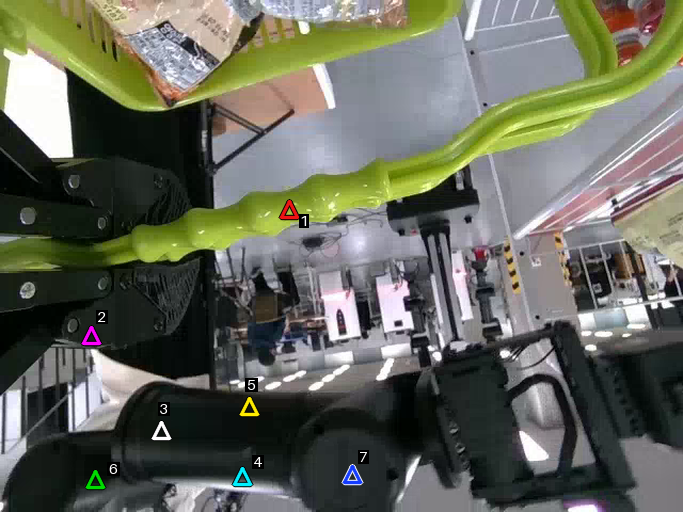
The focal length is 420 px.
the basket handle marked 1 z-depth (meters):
0.154
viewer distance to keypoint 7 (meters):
0.244
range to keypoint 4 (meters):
0.281
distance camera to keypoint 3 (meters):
0.302
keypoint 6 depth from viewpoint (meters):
0.313
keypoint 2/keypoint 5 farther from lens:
keypoint 5
